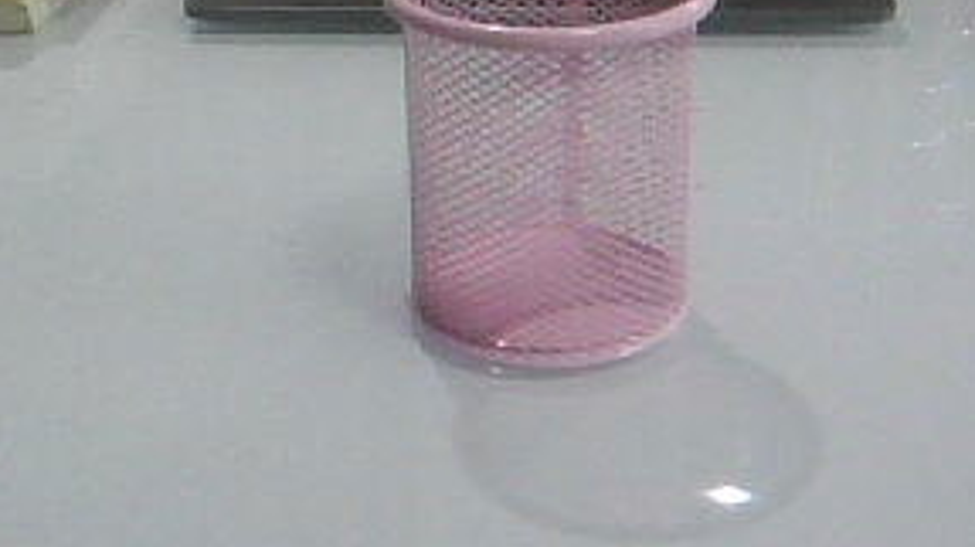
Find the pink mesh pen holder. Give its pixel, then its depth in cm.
(552, 76), 41.9 cm
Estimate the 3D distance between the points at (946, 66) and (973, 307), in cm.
21.0
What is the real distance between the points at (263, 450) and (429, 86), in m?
0.10
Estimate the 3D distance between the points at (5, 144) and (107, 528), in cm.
25.2
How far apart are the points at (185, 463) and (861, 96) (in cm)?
32.6
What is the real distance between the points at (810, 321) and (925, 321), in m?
0.03
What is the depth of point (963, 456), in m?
0.42
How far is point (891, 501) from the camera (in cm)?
40.5
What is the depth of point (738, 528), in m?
0.40
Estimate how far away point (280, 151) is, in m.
0.61
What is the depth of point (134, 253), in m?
0.53
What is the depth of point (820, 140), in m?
0.61
